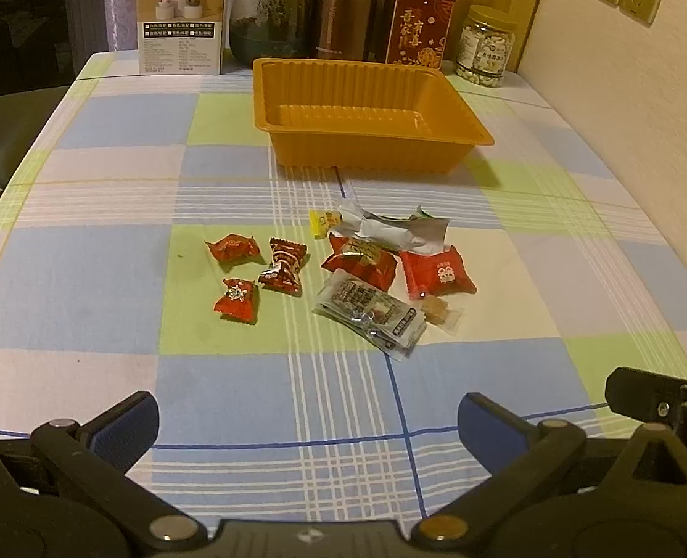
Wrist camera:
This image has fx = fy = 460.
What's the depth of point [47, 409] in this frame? 268 mm
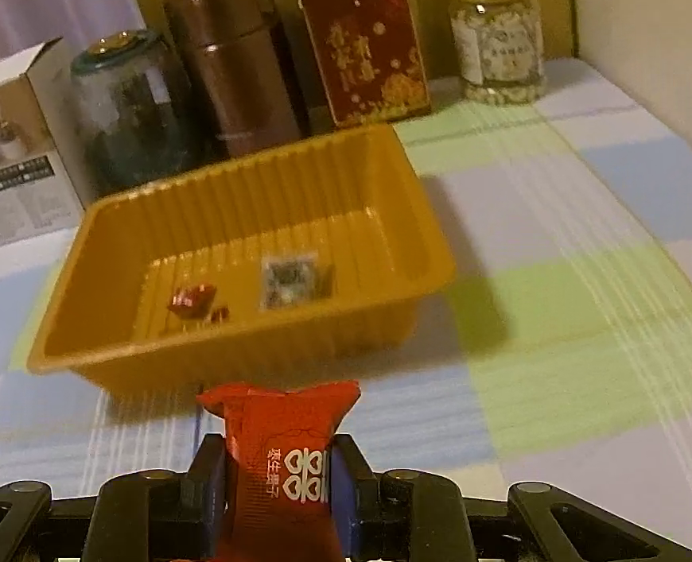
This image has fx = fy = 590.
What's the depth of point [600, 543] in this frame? 75 mm
